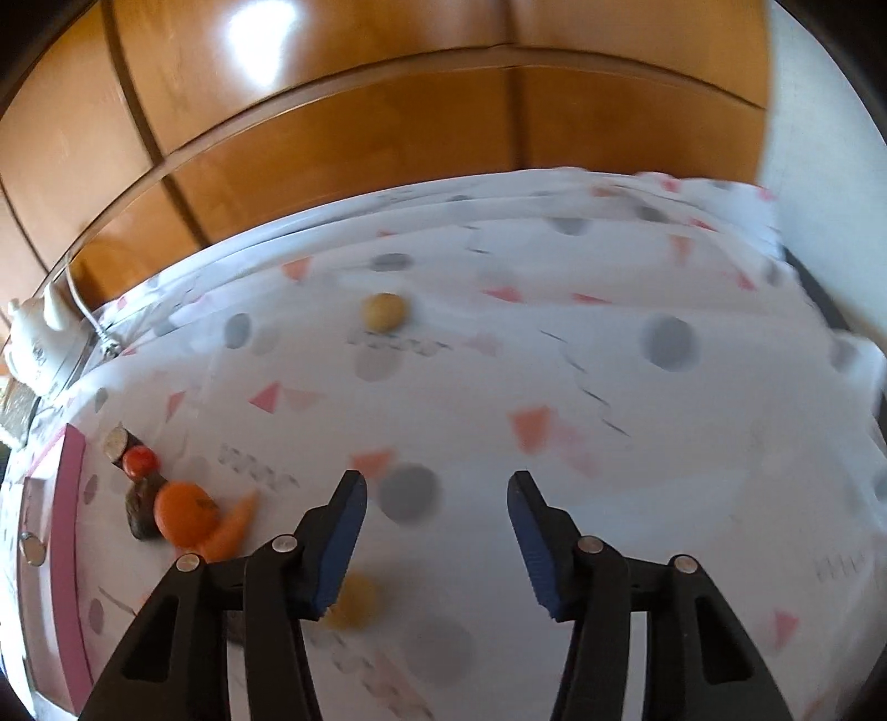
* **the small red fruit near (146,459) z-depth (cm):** 17.1
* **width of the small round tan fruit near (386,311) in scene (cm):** 3.0
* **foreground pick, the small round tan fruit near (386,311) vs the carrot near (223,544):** carrot
